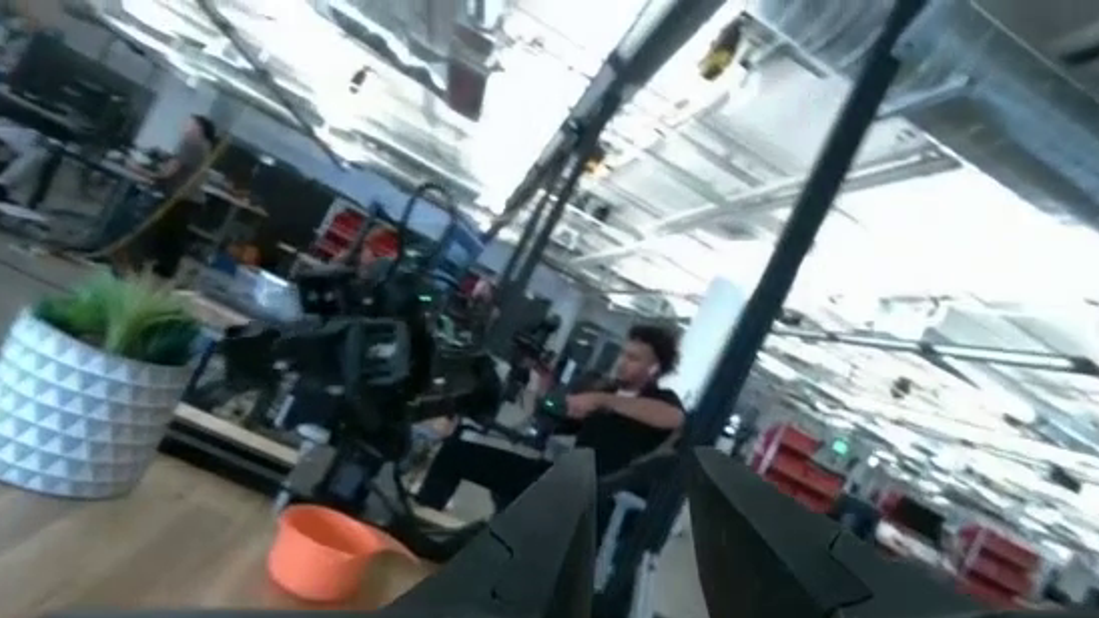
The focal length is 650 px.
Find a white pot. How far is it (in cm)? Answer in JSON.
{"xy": [75, 404], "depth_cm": 51.0}
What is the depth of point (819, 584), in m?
0.06
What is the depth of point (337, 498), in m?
0.74
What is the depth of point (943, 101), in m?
2.47
